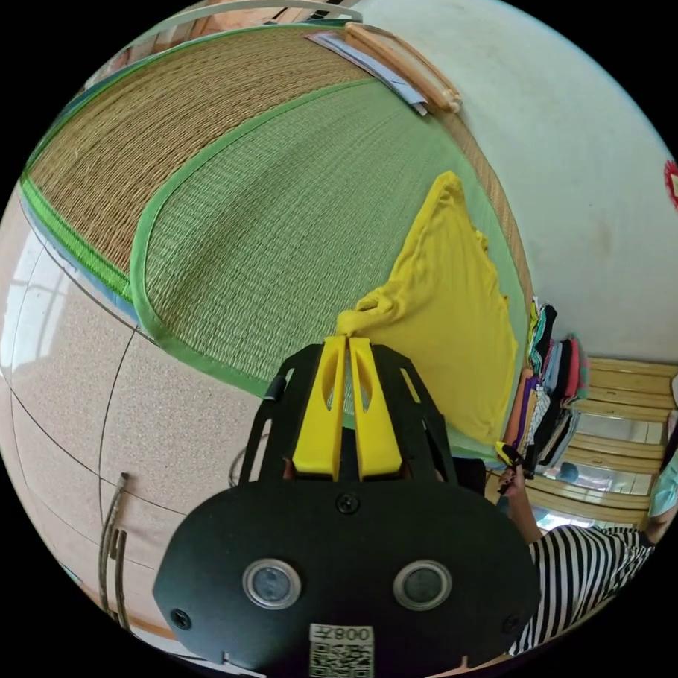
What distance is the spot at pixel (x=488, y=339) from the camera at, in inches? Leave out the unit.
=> 16.4
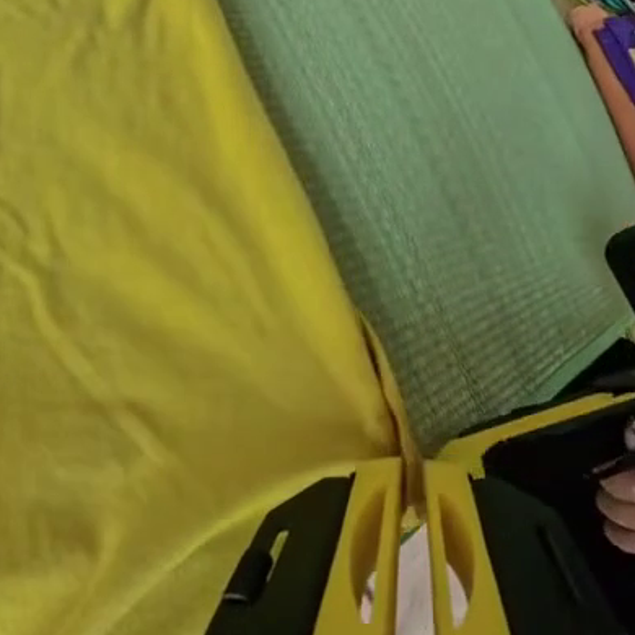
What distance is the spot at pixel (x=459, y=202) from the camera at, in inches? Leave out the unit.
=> 12.0
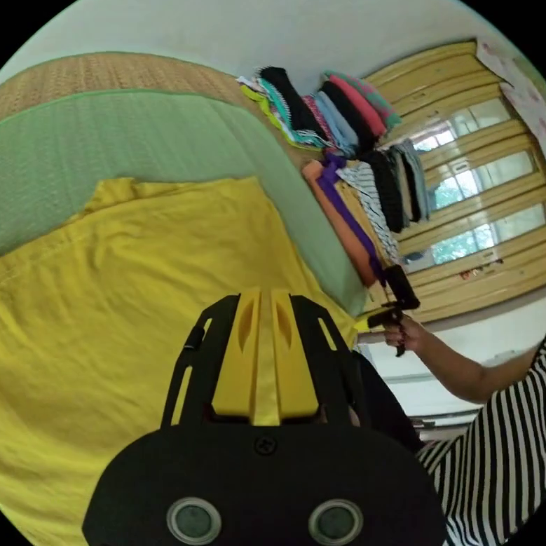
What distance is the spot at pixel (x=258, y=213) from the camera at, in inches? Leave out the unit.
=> 13.1
